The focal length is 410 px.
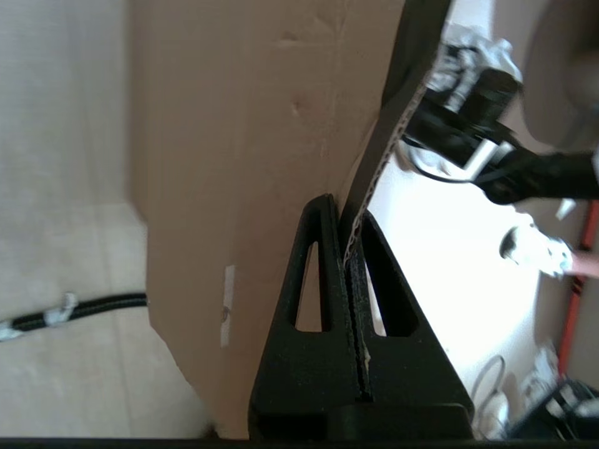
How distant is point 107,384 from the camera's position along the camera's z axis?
2.005 feet

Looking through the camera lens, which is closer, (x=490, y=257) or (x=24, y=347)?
(x=24, y=347)

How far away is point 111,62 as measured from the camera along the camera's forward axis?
50.0 cm

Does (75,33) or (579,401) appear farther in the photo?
(579,401)

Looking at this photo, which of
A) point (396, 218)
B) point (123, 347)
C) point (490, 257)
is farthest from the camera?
point (490, 257)

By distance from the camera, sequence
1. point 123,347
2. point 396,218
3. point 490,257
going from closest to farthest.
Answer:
1. point 123,347
2. point 396,218
3. point 490,257

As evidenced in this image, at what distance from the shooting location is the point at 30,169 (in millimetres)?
475

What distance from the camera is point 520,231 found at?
123.4 centimetres

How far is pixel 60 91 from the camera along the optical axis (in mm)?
473

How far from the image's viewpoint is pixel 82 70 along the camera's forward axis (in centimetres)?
48.3

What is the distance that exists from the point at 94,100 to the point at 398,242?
68.1cm

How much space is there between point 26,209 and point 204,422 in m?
0.490

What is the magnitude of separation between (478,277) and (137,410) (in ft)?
3.257

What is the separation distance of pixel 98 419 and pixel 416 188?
76.4 cm

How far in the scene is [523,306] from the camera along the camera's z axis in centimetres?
147.5

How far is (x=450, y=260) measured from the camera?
1.098 m

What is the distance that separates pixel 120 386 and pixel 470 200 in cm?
92.2

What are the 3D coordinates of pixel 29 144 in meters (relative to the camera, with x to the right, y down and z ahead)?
(-0.315, -0.093, 0.468)

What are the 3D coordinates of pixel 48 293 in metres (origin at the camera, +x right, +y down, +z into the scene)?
(-0.329, 0.090, 0.526)

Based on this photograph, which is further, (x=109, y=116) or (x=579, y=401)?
(x=579, y=401)

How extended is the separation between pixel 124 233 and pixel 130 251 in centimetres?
2.8

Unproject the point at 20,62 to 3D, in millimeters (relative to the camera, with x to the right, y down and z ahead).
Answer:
(-310, -181, 447)

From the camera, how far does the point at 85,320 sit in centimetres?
56.9
